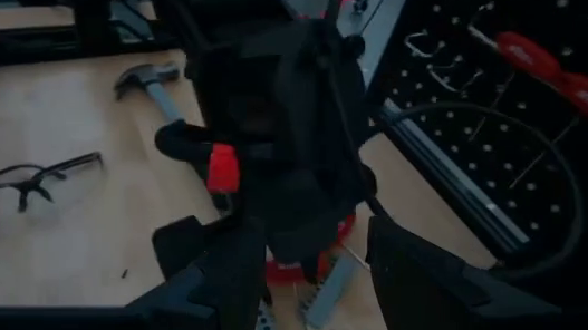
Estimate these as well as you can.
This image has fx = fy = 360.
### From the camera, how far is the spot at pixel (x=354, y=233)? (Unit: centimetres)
42.7

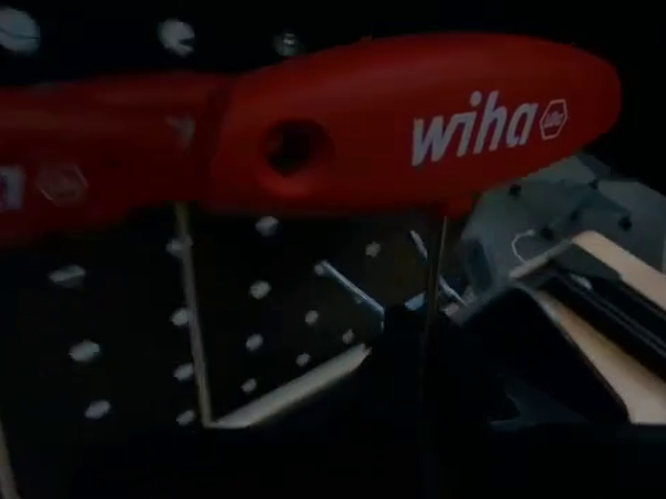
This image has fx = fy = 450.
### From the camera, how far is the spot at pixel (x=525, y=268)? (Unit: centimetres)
41.9

